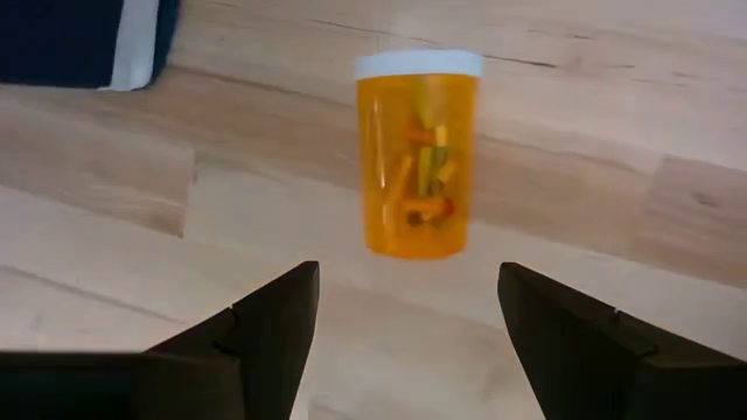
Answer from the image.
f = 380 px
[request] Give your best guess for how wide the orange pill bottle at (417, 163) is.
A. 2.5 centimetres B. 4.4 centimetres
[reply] B. 4.4 centimetres
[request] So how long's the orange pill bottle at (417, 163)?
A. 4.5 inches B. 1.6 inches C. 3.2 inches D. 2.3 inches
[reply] C. 3.2 inches
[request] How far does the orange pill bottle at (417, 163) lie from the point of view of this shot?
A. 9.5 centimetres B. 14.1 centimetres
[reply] B. 14.1 centimetres
